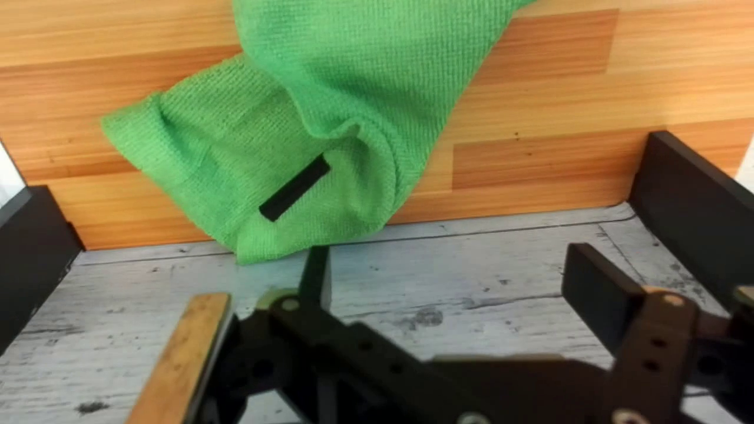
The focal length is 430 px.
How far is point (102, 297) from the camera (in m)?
0.23
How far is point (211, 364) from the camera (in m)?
0.09
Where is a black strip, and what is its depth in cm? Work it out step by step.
Pixel: (294, 186)
Opposite edges: (264, 216), (326, 162)
Size in pixels = √((326 − 264)² + (216 − 162)²) = 82 px
Actual size ≈ 4.3 cm
Depth = focal length × actual size ÷ size in pixels = 430 × 4.3 ÷ 82 = 22.5 cm
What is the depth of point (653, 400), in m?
0.07
